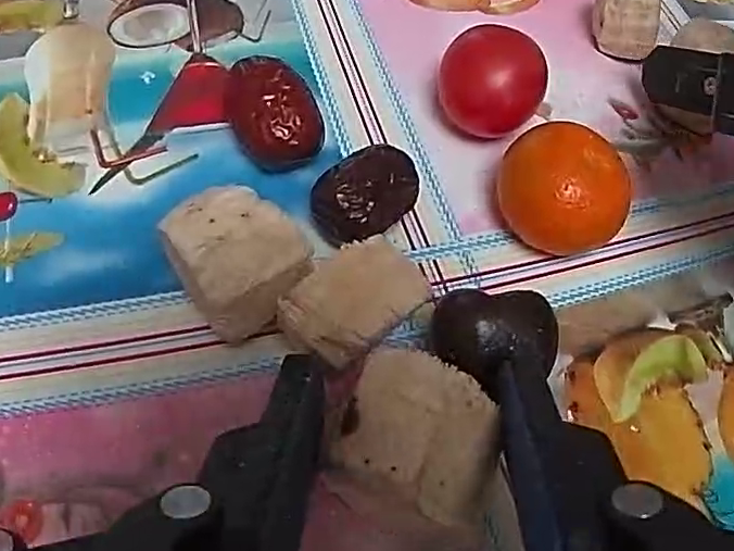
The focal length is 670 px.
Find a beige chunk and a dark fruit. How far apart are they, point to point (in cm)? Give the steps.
Beige chunk: pixel (416, 446), depth ~ 10.4 cm
Dark fruit: pixel (497, 326), depth ~ 12.8 cm
Offset in the image plane ~ 2.2 cm
Depth offset = 12.8 - 10.4 = 2.4 cm
Distance = sqrt(offset in the image plane**2 + depth offset**2) = sqrt(2.2**2 + 2.4**2) = 3.3 cm
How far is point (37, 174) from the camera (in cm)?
14.6
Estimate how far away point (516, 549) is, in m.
0.119
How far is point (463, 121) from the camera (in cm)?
17.6
